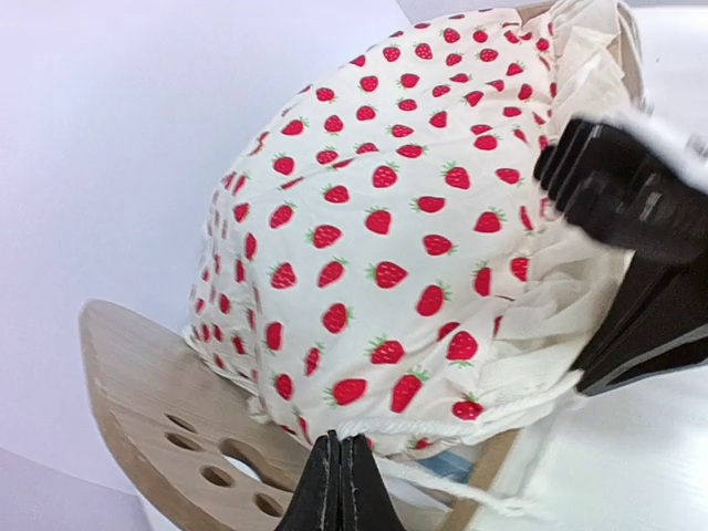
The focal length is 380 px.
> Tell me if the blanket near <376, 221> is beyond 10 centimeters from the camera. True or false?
true
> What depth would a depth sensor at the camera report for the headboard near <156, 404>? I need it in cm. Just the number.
16.3
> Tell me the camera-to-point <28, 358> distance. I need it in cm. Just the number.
39.6
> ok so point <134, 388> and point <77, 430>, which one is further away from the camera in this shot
point <77, 430>
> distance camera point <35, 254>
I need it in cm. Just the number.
39.4
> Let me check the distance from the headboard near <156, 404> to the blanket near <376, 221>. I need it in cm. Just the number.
15.7
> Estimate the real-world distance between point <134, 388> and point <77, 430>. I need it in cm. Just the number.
47.4
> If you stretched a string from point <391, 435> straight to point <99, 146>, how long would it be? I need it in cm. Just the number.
51.3
